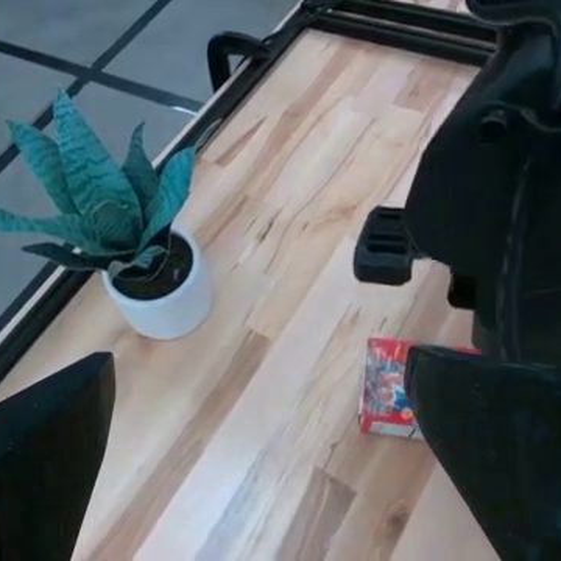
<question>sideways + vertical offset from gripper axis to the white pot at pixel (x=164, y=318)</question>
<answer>left: 5.8 cm; down: 14.2 cm</answer>
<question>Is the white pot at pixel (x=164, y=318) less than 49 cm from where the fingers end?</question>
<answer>yep</answer>
